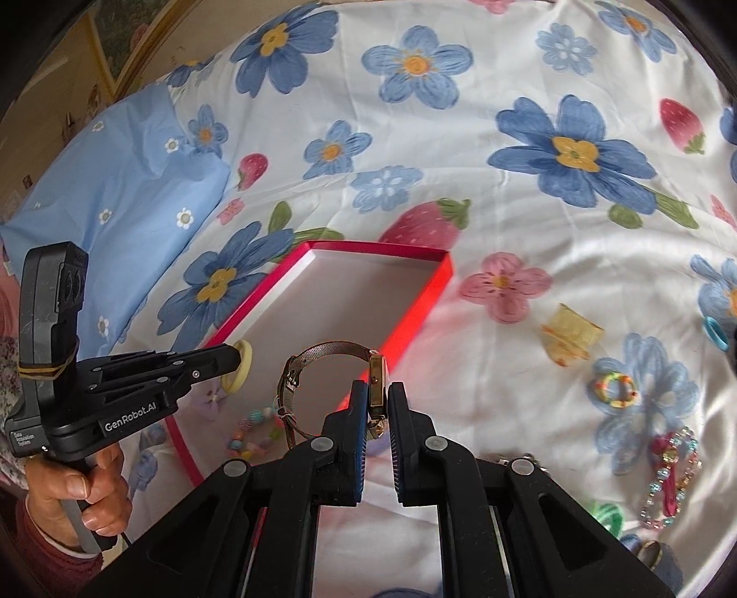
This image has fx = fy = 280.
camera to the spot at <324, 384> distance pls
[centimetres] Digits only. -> 22.5
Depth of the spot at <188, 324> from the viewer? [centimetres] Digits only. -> 37.3
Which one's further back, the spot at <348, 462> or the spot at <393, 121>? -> spot at <393, 121>
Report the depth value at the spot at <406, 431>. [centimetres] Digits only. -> 8.2
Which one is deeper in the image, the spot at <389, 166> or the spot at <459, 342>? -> spot at <389, 166>
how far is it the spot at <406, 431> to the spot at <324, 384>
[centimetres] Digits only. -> 15.4
